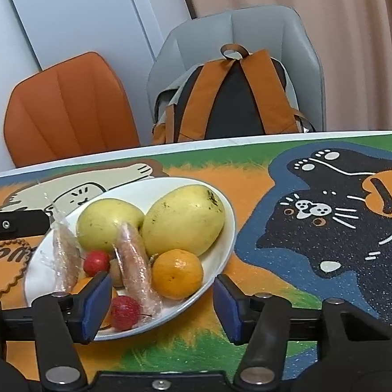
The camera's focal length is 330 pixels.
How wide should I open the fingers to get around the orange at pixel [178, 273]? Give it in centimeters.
4.0
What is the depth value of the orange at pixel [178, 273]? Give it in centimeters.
24.2
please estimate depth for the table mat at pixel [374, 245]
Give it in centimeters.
24.2
